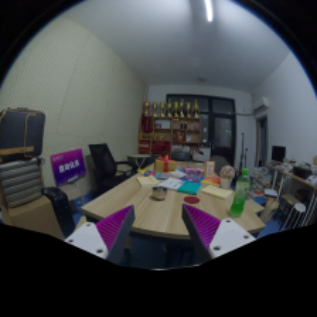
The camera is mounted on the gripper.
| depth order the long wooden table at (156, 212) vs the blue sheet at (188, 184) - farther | The blue sheet |
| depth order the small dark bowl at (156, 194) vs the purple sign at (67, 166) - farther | The purple sign |
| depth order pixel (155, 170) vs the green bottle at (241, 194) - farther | Pixel (155, 170) |
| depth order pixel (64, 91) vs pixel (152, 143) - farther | Pixel (152, 143) |
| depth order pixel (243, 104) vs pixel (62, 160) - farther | Pixel (243, 104) |
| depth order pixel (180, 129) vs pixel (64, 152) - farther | Pixel (180, 129) |
